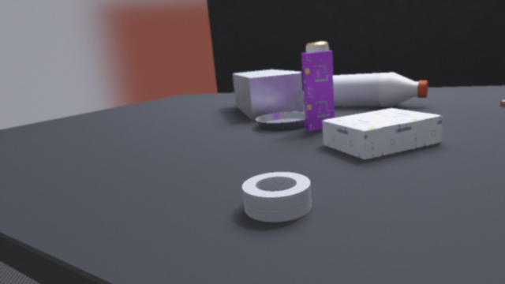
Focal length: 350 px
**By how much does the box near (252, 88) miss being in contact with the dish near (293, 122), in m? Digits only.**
0.033

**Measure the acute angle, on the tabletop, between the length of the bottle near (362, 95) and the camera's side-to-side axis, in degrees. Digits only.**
34

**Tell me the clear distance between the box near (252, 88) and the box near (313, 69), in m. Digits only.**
0.129

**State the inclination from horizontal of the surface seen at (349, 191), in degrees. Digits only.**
0

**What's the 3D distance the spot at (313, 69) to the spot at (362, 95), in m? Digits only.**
0.196

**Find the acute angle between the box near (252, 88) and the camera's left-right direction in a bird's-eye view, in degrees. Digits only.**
79

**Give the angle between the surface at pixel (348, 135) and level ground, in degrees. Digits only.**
90

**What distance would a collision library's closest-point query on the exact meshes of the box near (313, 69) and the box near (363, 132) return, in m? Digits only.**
0.071

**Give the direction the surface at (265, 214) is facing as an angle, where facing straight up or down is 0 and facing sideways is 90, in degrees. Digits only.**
90

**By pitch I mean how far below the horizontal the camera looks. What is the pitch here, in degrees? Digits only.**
14

